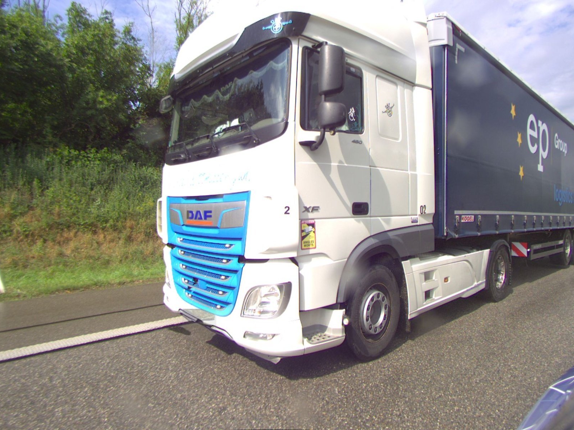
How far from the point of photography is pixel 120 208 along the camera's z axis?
11394 mm

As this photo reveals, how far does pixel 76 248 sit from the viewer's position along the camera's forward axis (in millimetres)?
9667

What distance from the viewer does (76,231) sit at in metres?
10.1

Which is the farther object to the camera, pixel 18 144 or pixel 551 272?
pixel 18 144

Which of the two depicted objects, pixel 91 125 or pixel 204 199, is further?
pixel 91 125

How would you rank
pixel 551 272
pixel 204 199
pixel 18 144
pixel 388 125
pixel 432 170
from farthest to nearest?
pixel 18 144
pixel 551 272
pixel 432 170
pixel 204 199
pixel 388 125

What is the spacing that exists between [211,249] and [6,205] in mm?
8775

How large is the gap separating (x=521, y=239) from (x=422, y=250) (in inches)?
190

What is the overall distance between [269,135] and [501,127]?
15.5 ft

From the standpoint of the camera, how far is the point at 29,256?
8.82m

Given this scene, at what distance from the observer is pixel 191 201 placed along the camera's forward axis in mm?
4448

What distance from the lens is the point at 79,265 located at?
912cm

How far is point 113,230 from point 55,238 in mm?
1594

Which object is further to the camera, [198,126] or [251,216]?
[198,126]

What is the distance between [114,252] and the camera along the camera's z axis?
33.0 feet

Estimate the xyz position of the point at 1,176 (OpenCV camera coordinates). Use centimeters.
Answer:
(-884, -116, 1070)

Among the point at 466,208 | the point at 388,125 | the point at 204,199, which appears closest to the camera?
the point at 388,125

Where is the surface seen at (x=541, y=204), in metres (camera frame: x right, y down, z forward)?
(5.42, -0.22, 7.81)

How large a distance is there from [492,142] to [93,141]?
1509 centimetres

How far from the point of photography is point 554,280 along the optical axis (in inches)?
315

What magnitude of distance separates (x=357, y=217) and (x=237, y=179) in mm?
1249

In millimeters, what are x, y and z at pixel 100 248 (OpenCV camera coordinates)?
(-5302, 916, 9978)

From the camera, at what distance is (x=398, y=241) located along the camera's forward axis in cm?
398
